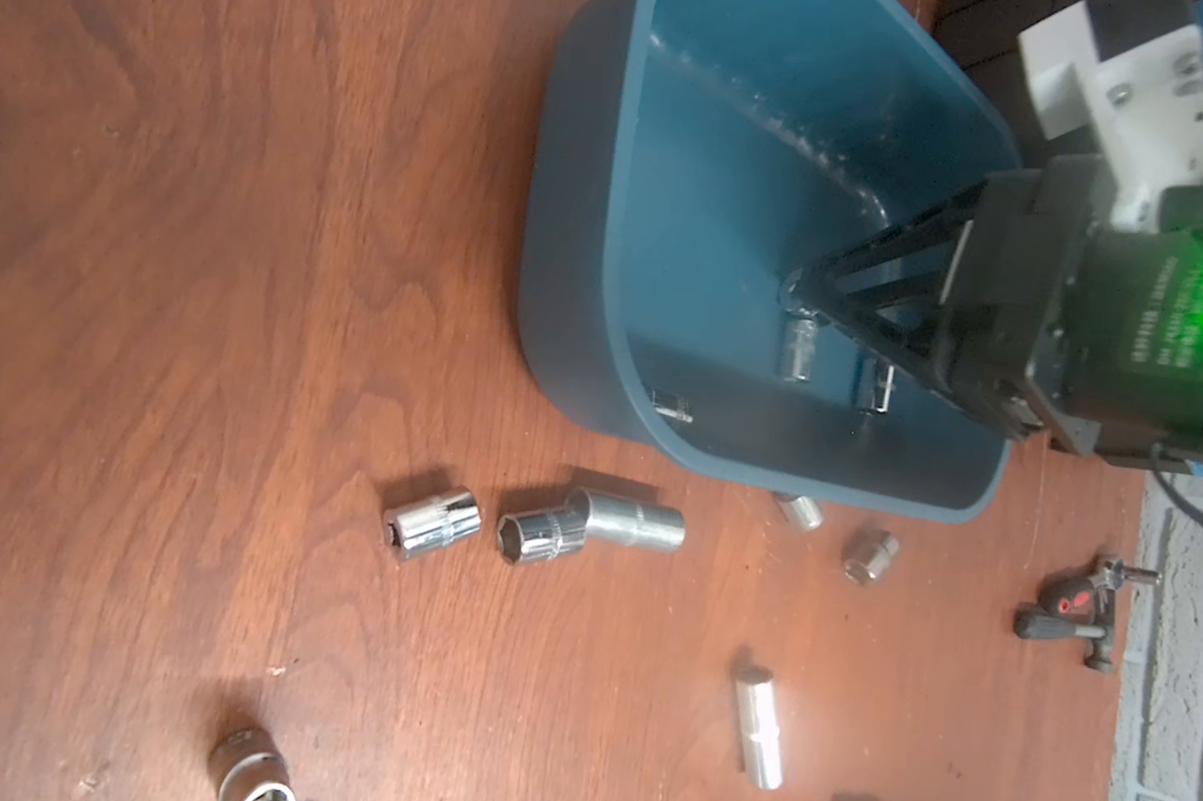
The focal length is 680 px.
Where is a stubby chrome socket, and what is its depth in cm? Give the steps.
Location: (436, 522)
Edges: (386, 539), (479, 508)
Size in pixels = sqrt((479 - 386)**2 + (539 - 508)**2) = 98 px
True size ~ 2.8 cm
Distance from the camera = focal length * true size / size in pixels = 680 * 2.8 / 98 = 19.4 cm
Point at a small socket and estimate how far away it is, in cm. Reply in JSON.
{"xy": [876, 547], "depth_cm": 35.2}
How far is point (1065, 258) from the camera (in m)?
0.211
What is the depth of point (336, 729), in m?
0.201
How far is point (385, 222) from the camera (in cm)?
20.3
